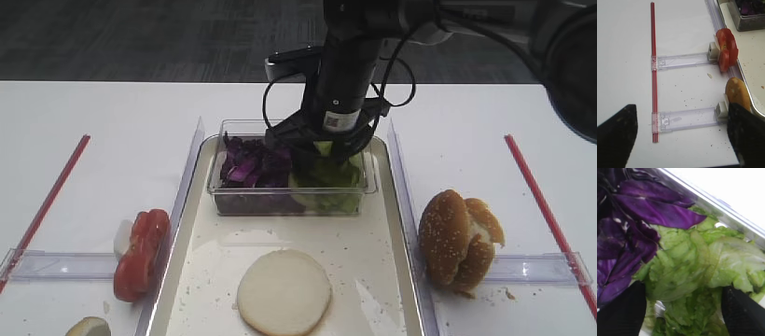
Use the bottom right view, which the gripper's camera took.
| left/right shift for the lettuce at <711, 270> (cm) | right by 1.8 |
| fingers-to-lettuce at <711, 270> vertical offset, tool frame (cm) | up by 1.9 |
